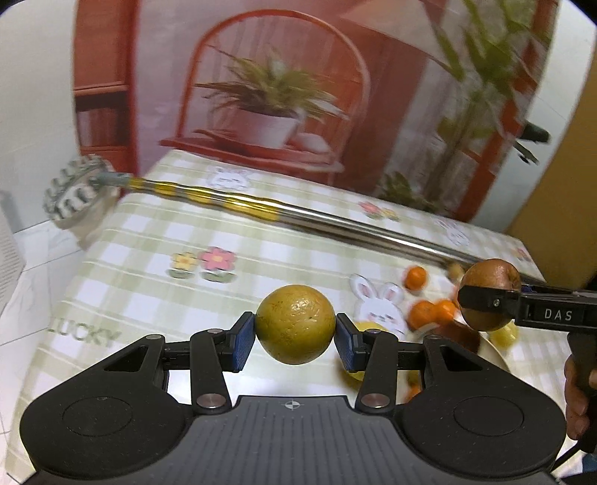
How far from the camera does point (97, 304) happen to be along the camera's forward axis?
236 mm

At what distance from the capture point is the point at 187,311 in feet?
0.867

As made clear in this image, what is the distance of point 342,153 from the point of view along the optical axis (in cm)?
64.5

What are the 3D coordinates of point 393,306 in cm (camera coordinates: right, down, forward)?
(12.3, 6.7, 33.1)

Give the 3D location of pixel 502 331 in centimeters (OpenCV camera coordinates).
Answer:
(28.2, 10.8, 29.3)

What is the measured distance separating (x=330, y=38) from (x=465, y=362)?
23.56 inches

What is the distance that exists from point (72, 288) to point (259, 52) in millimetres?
529

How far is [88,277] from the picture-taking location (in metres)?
0.254

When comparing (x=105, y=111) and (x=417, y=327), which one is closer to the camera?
(x=417, y=327)

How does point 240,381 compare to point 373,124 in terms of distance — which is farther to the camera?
point 373,124

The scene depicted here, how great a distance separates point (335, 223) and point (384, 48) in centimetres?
41.7

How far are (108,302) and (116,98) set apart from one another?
20.40 inches

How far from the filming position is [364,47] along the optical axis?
45.6cm

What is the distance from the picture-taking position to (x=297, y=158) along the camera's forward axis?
64.9 cm

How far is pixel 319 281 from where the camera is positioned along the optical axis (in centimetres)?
33.4

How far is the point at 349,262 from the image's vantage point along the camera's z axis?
0.370 m

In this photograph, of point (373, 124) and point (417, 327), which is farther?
point (373, 124)

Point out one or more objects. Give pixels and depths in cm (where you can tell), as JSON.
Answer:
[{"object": "yellow-green round fruit", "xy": [295, 324], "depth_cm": 12.6}, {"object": "apple", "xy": [489, 276]}, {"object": "plate", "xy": [494, 353], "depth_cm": 27.2}]
